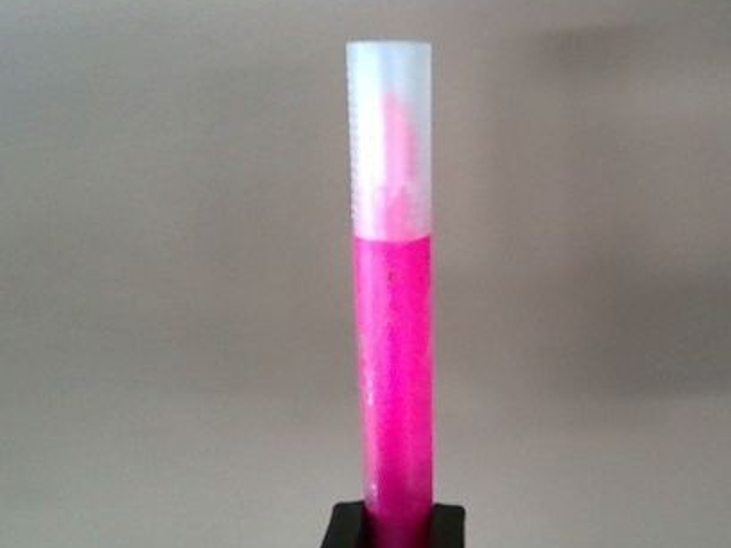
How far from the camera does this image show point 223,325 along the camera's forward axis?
260mm

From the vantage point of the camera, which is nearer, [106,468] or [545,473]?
[545,473]

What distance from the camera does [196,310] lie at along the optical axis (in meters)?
0.26

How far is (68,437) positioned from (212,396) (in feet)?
0.25

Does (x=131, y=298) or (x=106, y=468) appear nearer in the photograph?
(x=131, y=298)

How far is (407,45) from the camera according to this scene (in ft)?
0.40

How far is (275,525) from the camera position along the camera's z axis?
0.31 metres

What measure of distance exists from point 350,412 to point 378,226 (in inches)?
5.92

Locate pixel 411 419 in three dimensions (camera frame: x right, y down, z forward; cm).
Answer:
(0.9, 2.9, 13.7)

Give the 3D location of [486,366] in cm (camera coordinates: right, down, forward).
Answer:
(4.3, 3.2, 24.0)

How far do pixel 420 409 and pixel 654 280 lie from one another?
110 millimetres

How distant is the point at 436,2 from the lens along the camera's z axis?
0.19m

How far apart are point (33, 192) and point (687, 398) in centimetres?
23.6

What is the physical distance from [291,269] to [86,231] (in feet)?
0.24

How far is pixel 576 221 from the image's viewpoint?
0.677 ft

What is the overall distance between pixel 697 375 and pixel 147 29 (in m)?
0.20

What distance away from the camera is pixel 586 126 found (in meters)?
0.19

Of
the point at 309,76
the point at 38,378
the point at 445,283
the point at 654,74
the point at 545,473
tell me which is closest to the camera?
the point at 654,74

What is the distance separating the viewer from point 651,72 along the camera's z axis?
18.1cm

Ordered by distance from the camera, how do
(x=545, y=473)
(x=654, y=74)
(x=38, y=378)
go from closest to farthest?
(x=654, y=74)
(x=545, y=473)
(x=38, y=378)

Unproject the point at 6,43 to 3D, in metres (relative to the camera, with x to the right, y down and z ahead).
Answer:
(-0.109, -0.070, 0.227)

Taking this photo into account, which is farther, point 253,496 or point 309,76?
point 253,496

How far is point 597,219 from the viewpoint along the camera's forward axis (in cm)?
20.4
